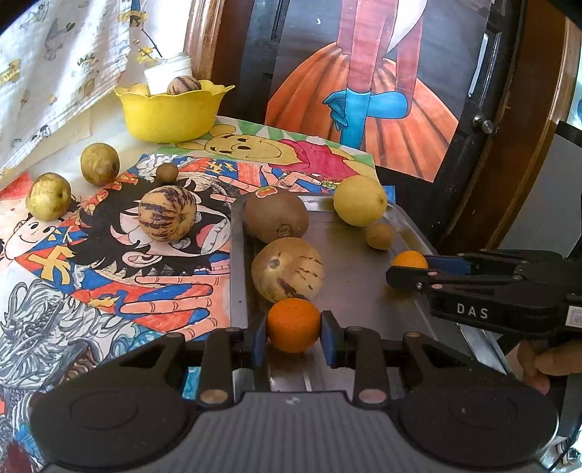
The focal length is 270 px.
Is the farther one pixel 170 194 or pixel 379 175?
pixel 379 175

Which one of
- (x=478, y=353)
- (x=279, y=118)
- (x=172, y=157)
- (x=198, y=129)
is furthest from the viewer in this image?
(x=279, y=118)

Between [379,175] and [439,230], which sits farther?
[439,230]

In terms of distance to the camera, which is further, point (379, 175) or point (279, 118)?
point (379, 175)

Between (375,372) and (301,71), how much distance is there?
0.782m

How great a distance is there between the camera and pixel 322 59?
60.7 cm

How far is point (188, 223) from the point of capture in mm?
218

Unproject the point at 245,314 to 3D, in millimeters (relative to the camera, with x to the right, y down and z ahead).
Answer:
(-30, 39, 166)

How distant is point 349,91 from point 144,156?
59.2 cm

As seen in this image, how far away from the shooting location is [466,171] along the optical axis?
770 millimetres

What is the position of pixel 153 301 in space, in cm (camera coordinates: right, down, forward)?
(-9.9, 3.5, 17.1)

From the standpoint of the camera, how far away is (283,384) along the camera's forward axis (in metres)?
0.144

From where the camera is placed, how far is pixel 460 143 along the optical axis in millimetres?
716

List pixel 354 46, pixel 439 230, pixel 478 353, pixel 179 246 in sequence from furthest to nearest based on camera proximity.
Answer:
pixel 439 230 > pixel 354 46 > pixel 179 246 > pixel 478 353

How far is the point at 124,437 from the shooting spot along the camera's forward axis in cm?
3.7

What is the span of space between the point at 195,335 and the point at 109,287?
0.080 meters

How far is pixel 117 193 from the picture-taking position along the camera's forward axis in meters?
0.264

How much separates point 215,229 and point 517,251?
281mm

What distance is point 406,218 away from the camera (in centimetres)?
29.7

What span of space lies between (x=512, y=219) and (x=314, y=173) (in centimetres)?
58.0

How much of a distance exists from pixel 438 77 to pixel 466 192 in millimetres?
411

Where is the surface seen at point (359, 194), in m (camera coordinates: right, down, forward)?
(0.067, -0.058, 0.259)

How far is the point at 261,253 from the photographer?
0.608 feet
